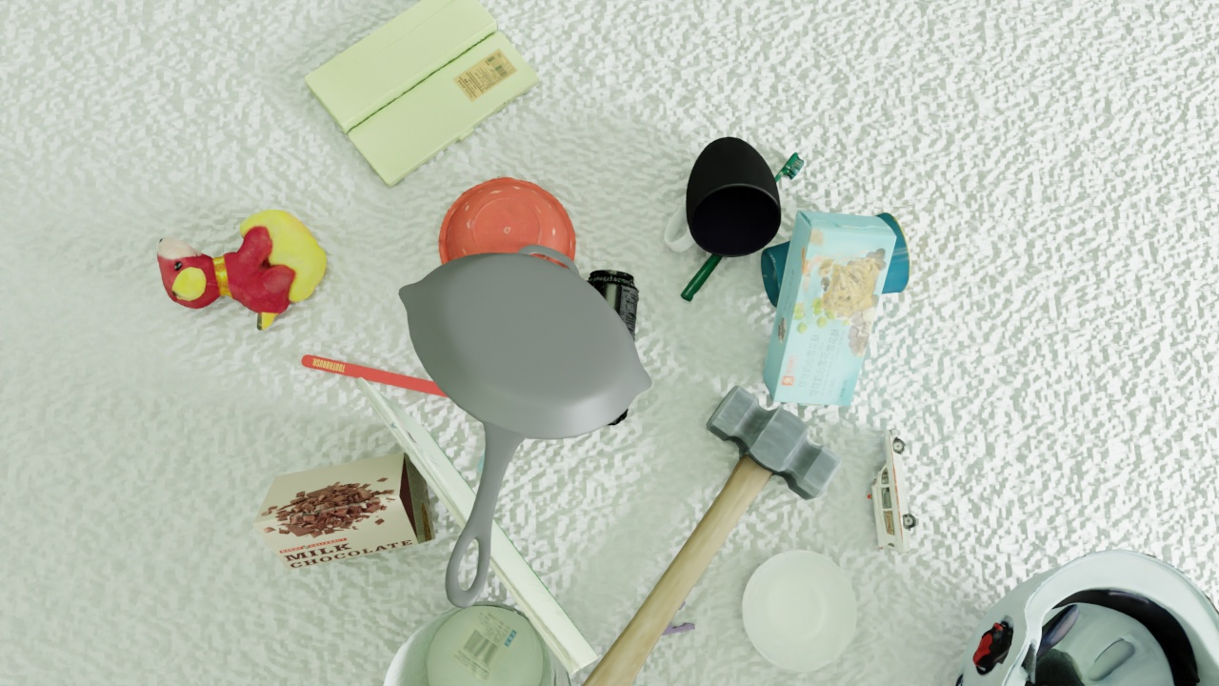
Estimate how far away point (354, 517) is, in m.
0.641
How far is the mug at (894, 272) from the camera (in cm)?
82.4
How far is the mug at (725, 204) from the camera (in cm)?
82.1
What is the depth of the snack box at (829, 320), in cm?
77.7
